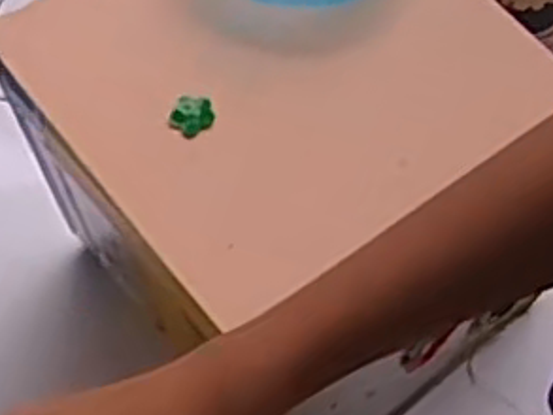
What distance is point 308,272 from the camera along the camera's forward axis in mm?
535

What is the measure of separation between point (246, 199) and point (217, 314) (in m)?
0.064

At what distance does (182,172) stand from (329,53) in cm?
10.2

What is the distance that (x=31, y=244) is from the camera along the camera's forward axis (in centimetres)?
94.1

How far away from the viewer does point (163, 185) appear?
55.1cm

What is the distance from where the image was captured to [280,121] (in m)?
0.566

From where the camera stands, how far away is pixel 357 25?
580 mm

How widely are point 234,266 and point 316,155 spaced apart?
73 millimetres

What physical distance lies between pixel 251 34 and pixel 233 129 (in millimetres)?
55

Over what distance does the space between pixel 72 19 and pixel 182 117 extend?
0.083 meters

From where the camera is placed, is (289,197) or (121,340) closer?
(289,197)

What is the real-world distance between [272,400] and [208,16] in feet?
0.936

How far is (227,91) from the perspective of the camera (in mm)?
571

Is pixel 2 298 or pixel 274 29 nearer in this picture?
pixel 274 29

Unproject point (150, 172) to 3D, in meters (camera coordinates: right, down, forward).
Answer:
(-0.063, -0.018, 0.552)

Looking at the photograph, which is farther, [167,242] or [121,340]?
[121,340]

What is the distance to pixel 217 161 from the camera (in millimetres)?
559

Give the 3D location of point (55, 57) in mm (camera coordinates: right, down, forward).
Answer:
(-115, -79, 578)

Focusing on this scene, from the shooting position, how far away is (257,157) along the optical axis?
1.834ft

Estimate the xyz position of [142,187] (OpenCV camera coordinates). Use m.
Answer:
(-0.067, -0.010, 0.549)

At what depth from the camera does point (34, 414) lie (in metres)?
0.371
